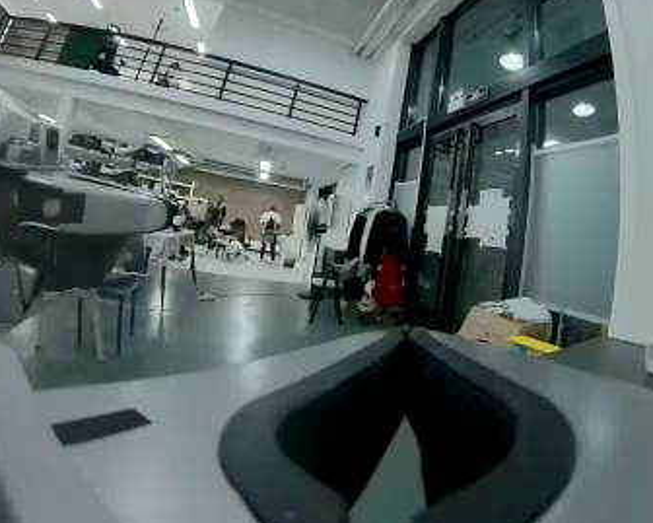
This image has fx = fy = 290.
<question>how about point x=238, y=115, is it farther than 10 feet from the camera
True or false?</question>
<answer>True</answer>
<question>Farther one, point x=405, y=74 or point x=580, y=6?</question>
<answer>Point x=405, y=74, by depth.</answer>
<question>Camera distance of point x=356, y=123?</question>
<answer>It's about 17.3 feet away.</answer>
